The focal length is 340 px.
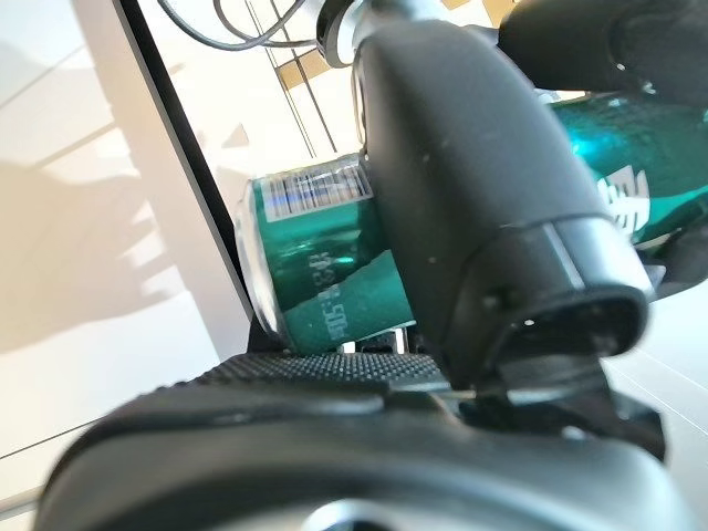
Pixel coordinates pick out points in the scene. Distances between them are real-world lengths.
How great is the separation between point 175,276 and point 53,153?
15.3 centimetres

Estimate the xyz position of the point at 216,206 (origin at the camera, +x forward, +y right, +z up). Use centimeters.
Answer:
(28.9, -11.4, 4.6)

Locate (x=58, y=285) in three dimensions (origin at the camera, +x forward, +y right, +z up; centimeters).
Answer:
(29.9, -25.9, -2.3)

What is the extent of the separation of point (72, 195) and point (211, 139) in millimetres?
140

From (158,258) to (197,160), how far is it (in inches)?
3.59

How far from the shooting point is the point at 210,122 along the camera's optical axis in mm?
274

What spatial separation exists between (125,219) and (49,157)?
0.290 feet

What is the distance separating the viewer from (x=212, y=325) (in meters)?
0.295

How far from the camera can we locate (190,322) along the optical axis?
29.6 cm

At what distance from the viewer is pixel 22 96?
0.965 feet

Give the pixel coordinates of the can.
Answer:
(315, 259)

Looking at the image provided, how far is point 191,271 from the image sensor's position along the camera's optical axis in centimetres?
29.4

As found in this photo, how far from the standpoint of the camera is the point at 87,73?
292 millimetres

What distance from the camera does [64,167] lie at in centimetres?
29.5

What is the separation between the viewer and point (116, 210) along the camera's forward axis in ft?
0.967
